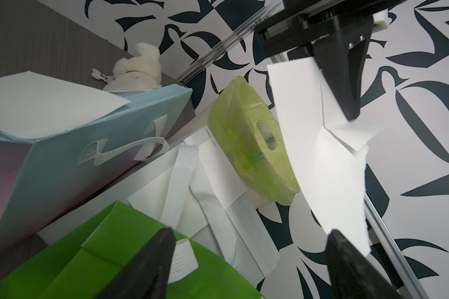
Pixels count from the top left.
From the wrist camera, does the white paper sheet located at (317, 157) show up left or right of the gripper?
The white paper sheet located at (317, 157)? right.
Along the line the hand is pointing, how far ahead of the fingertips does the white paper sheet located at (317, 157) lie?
Approx. 2.3in.
